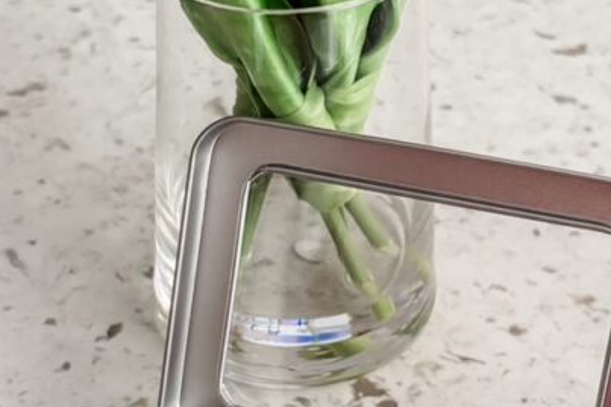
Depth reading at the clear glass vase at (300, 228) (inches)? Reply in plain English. Close to 18.1 inches.
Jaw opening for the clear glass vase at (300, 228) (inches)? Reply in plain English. It's about 3.3 inches across.
